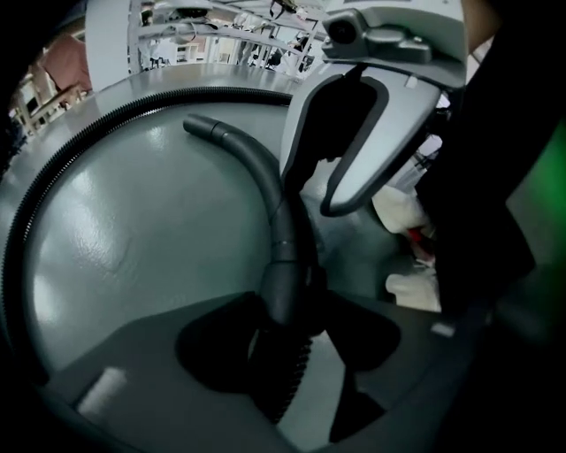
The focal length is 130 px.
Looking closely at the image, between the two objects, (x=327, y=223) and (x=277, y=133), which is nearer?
(x=327, y=223)

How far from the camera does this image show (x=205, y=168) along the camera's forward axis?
0.145m

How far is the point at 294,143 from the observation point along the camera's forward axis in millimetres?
89

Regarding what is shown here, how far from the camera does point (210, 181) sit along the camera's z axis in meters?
0.140

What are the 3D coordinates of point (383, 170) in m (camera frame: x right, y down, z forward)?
(0.044, -0.026, 0.050)

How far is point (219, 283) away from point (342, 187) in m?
0.119

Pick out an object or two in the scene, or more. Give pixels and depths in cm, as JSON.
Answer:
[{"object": "curved dark grey wand", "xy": [251, 164], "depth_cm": 12.9}]

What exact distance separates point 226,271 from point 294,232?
0.071m

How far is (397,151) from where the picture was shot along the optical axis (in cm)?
4.6

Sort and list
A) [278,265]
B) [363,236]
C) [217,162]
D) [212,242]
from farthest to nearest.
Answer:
[363,236], [217,162], [212,242], [278,265]

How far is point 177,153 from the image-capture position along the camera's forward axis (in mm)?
139

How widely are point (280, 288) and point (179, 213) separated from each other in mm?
124

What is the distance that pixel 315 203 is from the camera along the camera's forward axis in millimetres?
182

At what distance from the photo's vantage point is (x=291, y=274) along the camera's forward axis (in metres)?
0.083

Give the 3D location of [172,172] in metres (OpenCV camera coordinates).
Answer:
(-0.140, -0.066, 0.127)

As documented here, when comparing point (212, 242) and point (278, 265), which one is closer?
point (278, 265)

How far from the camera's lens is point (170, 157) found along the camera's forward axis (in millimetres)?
133

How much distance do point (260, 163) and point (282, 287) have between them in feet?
0.385
